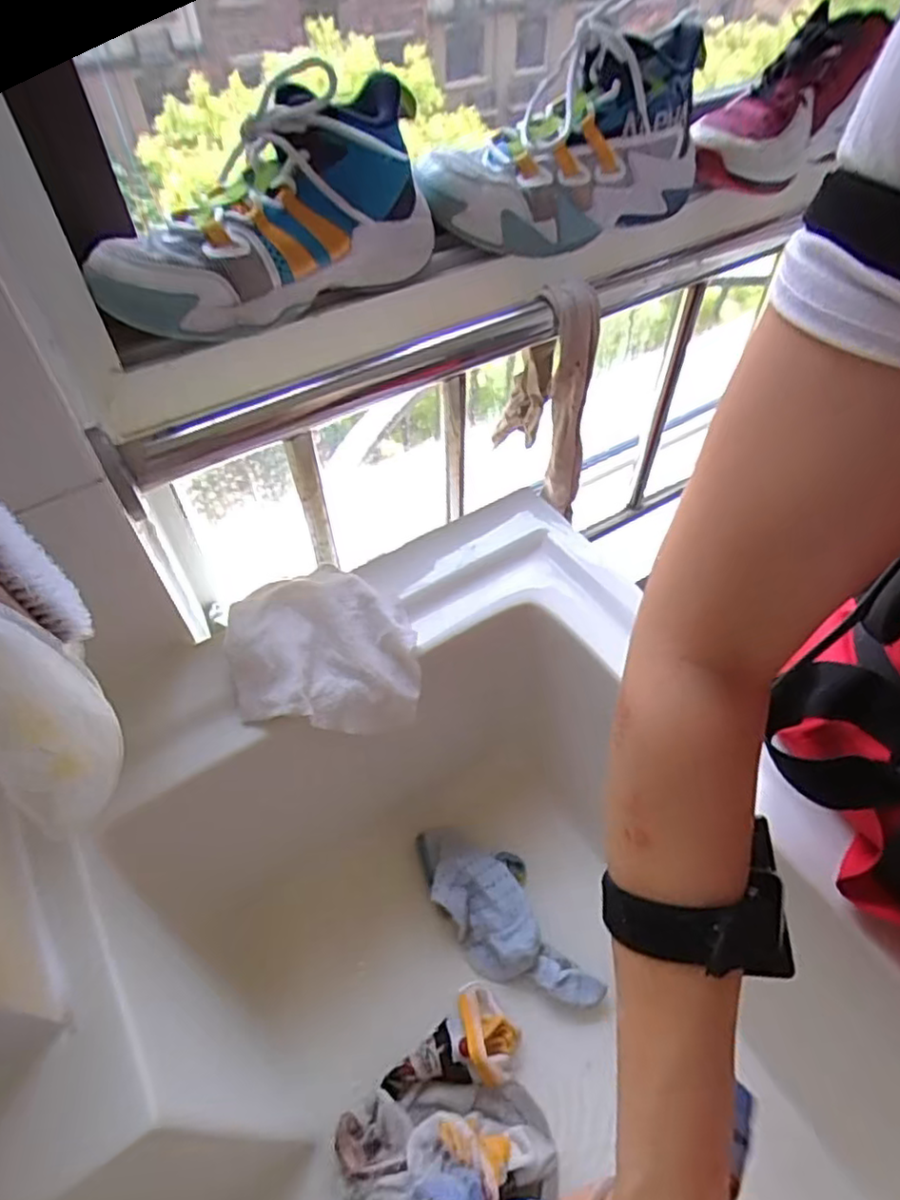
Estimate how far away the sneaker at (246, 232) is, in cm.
42.9
